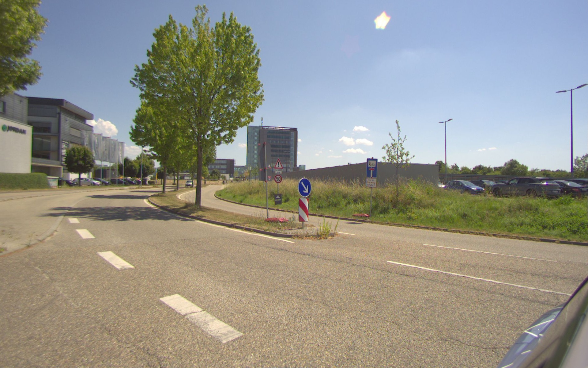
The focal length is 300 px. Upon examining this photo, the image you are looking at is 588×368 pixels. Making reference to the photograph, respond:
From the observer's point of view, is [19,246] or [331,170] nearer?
[19,246]

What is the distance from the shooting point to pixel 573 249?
28.8 ft

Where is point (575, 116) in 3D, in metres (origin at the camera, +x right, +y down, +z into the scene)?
(27.14, -5.83, 28.94)

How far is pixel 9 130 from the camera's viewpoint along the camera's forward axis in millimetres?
31629

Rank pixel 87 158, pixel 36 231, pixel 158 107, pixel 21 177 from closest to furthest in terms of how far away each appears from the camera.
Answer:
pixel 36 231 < pixel 158 107 < pixel 21 177 < pixel 87 158

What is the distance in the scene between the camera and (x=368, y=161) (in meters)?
14.9

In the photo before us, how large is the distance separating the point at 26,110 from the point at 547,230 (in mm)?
98076

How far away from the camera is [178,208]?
1548cm

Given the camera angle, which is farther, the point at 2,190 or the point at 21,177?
the point at 21,177

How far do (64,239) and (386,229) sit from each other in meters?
10.2

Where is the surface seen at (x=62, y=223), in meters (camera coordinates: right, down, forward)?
(-6.71, 1.23, 8.97)

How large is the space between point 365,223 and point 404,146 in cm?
506

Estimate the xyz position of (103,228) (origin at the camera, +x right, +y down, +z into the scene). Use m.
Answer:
(-5.18, 1.29, 8.42)

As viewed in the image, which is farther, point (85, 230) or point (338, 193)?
point (338, 193)

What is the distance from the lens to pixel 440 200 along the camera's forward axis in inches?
603

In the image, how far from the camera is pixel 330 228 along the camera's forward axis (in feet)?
37.2

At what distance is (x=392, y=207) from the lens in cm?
1568

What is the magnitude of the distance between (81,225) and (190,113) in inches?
324

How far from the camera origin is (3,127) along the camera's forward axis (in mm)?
30696

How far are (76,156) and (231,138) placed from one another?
33934mm

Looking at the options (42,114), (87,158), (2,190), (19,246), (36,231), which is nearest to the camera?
(19,246)

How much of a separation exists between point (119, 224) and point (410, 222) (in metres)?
11.5

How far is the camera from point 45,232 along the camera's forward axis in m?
7.01
